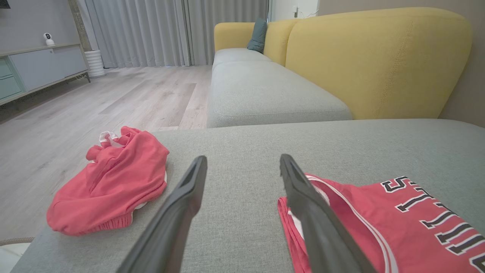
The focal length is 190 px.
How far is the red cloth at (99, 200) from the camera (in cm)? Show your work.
Real size ≈ 16.9 cm
Endpoints: (70, 235), (154, 137)
Size in pixels = √((154 − 70)² + (235 − 137)²) = 129 px
Distance from the camera = focal length × real size / size in pixels = 190 × 16.9 / 129 = 24.9 cm
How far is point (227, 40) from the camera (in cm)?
259.9
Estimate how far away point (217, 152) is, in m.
0.381
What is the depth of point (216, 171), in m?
0.329
